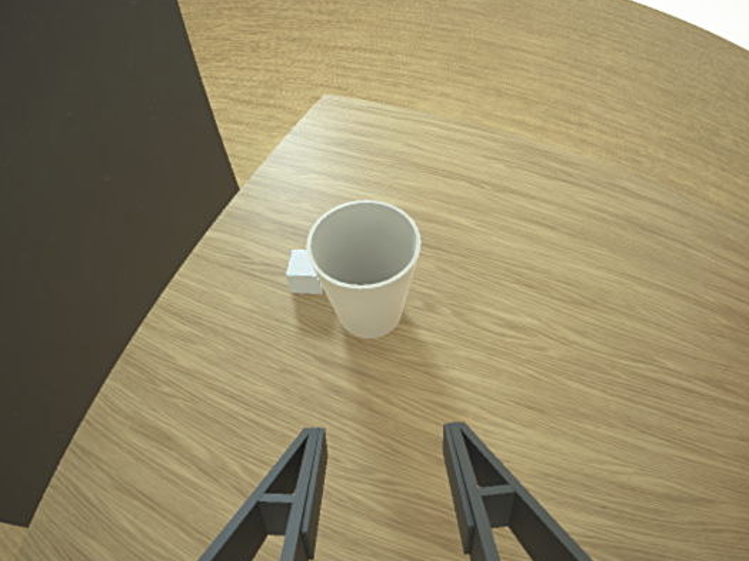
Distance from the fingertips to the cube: 0.326 m.
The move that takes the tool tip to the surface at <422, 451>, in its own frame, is 0.038 m to the right, 0.170 m down and 0.207 m forward.
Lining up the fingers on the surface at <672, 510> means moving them 0.273 m to the right and 0.217 m down.
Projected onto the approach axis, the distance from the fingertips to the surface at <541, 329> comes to 0.292 m.
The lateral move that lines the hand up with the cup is 0.011 m to the left.
